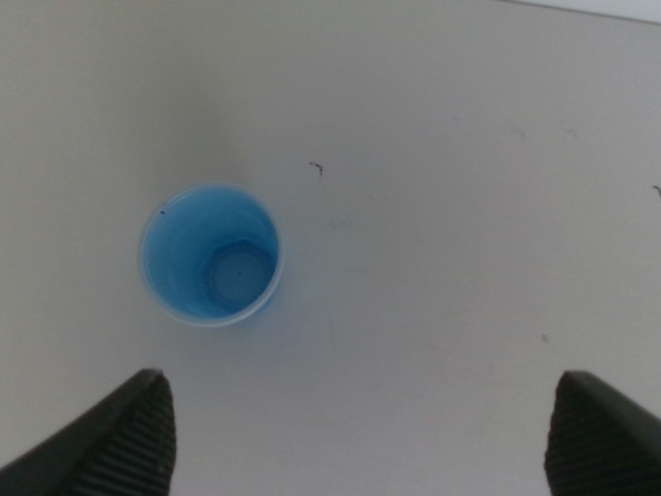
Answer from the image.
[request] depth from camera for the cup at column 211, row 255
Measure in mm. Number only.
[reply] 378
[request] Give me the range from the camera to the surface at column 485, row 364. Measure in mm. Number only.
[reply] 364
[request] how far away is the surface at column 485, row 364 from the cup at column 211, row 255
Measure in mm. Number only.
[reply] 175
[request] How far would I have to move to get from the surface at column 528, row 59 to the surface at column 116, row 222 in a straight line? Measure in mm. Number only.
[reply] 279
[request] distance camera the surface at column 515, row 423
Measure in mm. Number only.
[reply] 356
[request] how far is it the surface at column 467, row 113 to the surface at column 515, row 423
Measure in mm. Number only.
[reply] 191
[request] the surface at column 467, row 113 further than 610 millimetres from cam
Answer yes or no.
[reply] no
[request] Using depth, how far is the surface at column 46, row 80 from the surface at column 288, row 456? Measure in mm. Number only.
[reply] 277
